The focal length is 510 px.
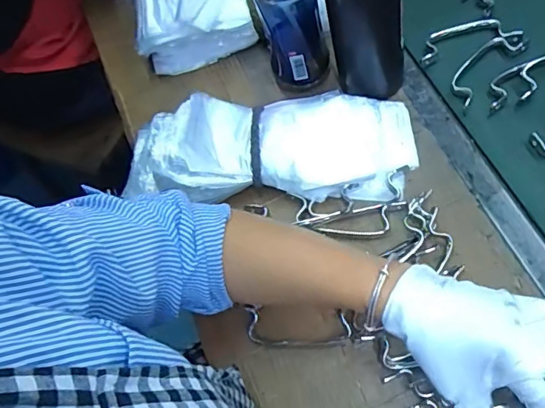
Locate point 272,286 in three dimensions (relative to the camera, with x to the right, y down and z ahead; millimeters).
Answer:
(1, 68, 421)

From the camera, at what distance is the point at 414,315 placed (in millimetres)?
350

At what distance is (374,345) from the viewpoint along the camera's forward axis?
0.468m

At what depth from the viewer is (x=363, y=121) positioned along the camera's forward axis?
543 millimetres

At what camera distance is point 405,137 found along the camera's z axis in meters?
0.558

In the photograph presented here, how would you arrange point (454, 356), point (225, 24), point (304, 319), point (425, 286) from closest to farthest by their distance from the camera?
point (454, 356) → point (425, 286) → point (304, 319) → point (225, 24)

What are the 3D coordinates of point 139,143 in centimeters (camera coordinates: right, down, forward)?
(-15.3, -7.2, 63.0)

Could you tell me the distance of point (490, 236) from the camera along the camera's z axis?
49.7cm

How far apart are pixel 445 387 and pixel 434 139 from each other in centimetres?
30.5

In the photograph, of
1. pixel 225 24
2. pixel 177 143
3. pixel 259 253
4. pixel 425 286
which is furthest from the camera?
pixel 225 24

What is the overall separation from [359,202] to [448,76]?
0.628 feet

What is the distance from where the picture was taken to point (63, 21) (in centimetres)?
75.6

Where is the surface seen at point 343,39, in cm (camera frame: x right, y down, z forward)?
(8.2, -18.8, 57.8)

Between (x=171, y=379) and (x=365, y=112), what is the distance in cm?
35.5

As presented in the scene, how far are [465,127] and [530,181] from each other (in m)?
0.095

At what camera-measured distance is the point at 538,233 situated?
0.488 meters

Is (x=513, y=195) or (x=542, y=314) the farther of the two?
(x=513, y=195)

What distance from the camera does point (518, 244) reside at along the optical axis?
48.5 cm

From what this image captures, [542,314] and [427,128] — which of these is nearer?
[542,314]

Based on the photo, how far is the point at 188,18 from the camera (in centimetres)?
61.7

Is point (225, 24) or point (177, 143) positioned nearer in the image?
point (177, 143)

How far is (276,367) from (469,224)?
0.241 meters
